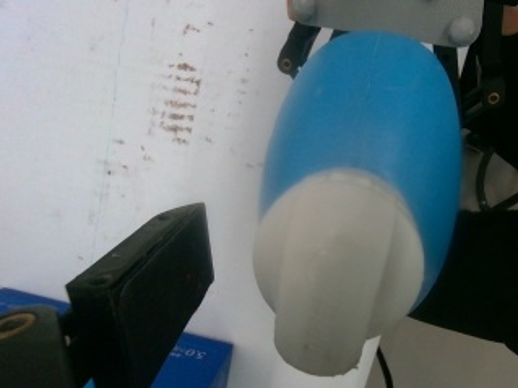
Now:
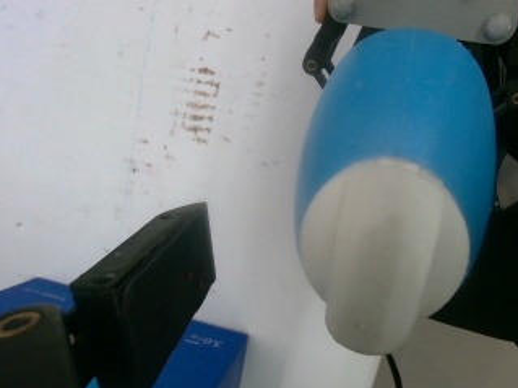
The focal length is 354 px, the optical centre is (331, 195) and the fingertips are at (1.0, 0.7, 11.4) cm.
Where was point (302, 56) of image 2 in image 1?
[277, 54]
